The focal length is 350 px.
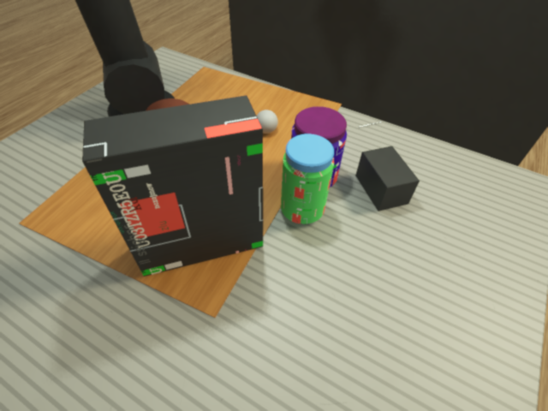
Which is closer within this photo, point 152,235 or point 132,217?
point 132,217

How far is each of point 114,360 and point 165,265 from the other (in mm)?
123

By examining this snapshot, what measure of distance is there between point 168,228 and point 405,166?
36.1 centimetres

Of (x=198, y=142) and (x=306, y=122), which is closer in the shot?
(x=198, y=142)

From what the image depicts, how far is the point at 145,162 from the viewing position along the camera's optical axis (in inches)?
13.14

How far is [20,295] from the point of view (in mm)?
454

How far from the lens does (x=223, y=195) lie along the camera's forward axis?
0.401 m

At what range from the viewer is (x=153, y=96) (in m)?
0.606

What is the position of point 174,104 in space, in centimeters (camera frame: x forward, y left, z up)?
(53.9, 15.2, 15.4)

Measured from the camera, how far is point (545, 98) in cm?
80.4

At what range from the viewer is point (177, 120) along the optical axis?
352mm

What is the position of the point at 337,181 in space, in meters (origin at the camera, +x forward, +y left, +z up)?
(0.597, -0.108, 0.041)

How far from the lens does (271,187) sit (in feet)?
1.908

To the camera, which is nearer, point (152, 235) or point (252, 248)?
point (152, 235)

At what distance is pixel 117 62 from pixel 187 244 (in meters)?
0.328

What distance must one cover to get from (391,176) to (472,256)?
159 millimetres

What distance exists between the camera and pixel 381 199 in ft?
1.759

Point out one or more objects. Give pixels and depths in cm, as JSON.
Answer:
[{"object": "box", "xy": [386, 178], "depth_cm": 52.5}, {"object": "ball", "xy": [267, 121], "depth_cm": 63.8}, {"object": "jar", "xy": [306, 178], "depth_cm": 45.3}]
